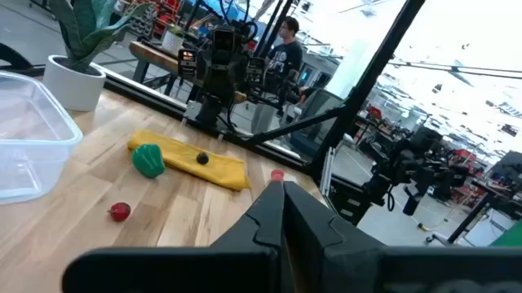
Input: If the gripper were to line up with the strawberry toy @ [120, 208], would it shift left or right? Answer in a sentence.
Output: For the strawberry toy @ [120, 208], it's left.
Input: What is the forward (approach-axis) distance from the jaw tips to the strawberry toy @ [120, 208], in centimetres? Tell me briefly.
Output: About 17.8 cm.
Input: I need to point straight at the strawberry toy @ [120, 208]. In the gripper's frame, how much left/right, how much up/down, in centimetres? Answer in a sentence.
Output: Move the gripper 18.3 cm left and 12.2 cm down.
